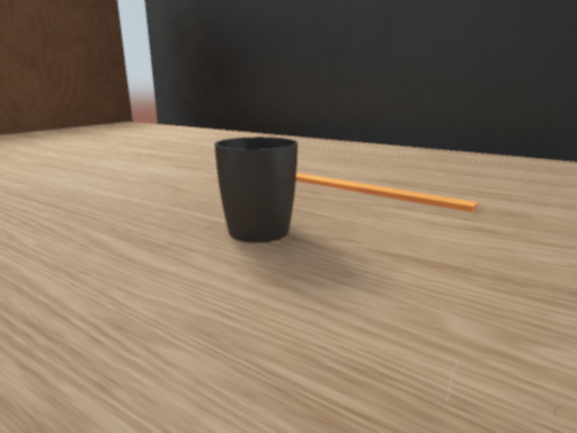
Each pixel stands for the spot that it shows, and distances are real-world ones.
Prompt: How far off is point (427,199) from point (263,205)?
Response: 16.0 cm

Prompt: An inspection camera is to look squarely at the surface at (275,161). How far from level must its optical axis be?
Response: 2 deg

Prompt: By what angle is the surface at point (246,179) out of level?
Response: 86 deg

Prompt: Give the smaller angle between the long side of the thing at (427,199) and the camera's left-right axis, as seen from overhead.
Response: 36 deg

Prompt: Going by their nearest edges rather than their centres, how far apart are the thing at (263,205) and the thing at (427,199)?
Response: 10.9 cm

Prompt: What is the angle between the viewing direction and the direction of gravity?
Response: 71 deg

